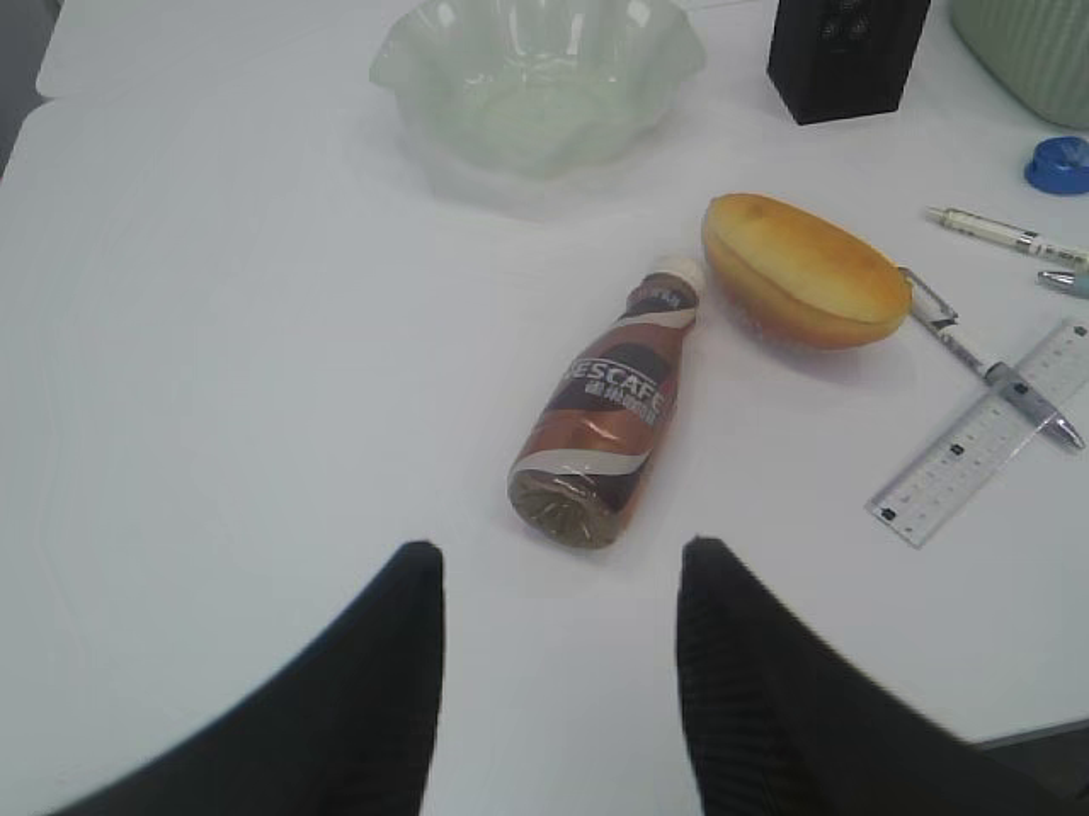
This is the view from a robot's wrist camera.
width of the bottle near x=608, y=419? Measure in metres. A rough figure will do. Approx. 0.05 metres
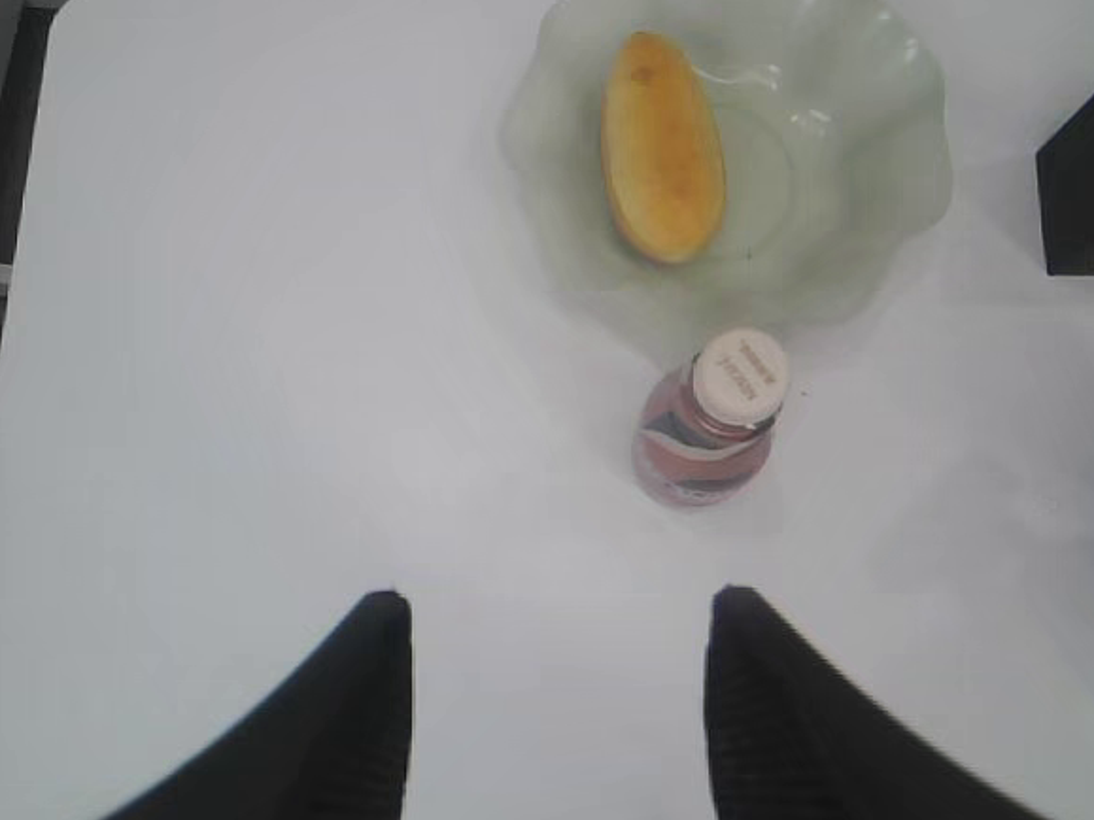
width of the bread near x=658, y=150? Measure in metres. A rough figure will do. Approx. 0.06 metres
